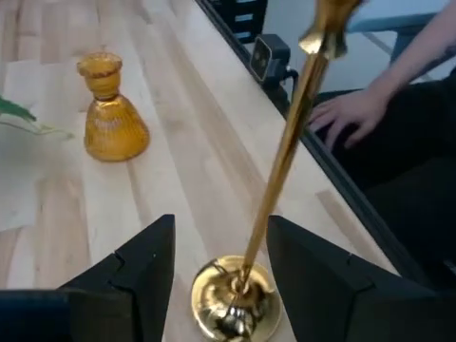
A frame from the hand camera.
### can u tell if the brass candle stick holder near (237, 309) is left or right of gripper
right

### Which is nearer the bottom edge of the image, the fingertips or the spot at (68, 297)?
the spot at (68, 297)

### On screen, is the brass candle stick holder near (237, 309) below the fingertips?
yep

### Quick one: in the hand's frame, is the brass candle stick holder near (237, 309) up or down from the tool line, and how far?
11.1 cm down

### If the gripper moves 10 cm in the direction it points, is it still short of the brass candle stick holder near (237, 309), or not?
nope

